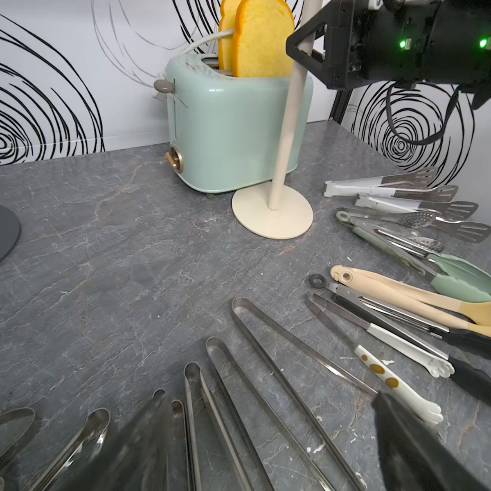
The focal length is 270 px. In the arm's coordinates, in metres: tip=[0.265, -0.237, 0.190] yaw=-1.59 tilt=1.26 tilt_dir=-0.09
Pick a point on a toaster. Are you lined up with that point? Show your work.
Toaster: pixel (225, 113)
Where the gripper would land if it went straight down: (223, 481)
Offset right in the image ≈ -0.050 m
Offset up in the image ≈ 0.344 m
Image right, in the arm's axes = (cos(yaw), sin(yaw)) = (cos(-1.59), sin(-1.59)) = (-0.019, -1.000)
Image up, in the arm's axes = (-sin(yaw), cos(yaw)) = (1.000, -0.019)
Move = offset right × image right + offset up × image up = -0.050 × (-0.019, -1.000) + 0.344 × (1.000, -0.019) = (0.345, 0.043) m
New position = tip + move = (0.265, -0.237) + (0.345, 0.043) = (0.610, -0.194) m
Length of the move = √(0.345² + 0.043²) = 0.348 m
Lined up (within 0.02 m)? 0.348 ≥ 0.02, so no
